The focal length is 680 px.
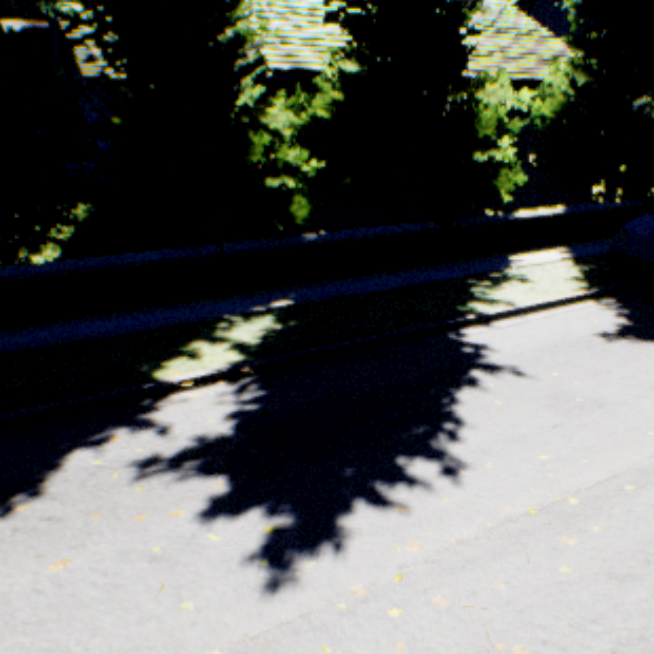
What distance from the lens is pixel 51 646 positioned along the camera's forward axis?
4.38 meters

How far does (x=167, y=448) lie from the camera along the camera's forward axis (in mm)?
6984

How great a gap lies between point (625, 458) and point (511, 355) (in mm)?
3073

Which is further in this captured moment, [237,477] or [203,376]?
[203,376]

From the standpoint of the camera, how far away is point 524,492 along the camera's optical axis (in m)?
5.66

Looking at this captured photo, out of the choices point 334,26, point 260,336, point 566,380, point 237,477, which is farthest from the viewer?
point 334,26

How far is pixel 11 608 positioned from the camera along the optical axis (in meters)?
4.79

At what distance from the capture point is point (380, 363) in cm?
895

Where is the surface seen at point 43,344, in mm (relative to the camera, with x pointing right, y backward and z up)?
(-3618, -9887, -363)

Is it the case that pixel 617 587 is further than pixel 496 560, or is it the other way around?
pixel 496 560

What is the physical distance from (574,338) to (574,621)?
6.13m

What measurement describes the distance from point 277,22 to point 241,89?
3917 mm

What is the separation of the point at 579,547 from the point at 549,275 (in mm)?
8664

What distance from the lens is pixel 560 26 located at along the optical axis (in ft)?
157

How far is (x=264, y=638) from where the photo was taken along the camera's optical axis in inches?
167

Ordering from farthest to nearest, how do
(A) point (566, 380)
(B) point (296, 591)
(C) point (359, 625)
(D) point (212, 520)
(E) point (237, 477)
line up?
(A) point (566, 380) > (E) point (237, 477) > (D) point (212, 520) > (B) point (296, 591) > (C) point (359, 625)

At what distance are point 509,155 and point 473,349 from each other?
6958mm

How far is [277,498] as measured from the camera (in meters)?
5.89

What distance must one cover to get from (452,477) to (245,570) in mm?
2083

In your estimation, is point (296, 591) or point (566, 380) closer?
point (296, 591)

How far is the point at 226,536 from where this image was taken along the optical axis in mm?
5393

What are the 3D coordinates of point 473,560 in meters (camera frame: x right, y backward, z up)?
(1.10, -4.80, -1.77)

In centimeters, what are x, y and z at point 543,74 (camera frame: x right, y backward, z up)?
(603, -1928, 674)
